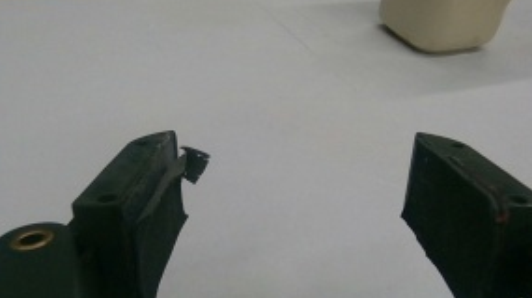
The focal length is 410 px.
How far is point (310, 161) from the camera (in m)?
0.217
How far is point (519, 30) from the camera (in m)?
0.391
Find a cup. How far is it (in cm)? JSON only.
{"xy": [448, 0], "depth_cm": 29.2}
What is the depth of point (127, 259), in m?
0.077
